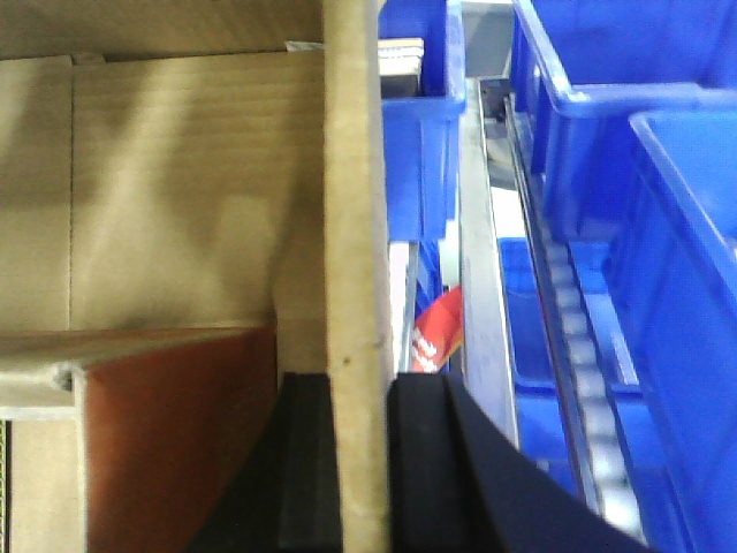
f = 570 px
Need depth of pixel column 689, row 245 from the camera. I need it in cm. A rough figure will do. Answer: Roughly 40 centimeters
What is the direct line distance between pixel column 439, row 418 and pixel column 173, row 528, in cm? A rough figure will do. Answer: Roughly 12 centimeters
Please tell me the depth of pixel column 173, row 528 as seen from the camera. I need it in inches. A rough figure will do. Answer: Roughly 7 inches
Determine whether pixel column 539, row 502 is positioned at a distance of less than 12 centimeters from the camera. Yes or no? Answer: Yes
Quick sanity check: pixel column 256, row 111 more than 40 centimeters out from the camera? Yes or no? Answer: No
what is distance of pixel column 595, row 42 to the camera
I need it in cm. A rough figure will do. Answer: Roughly 90 centimeters
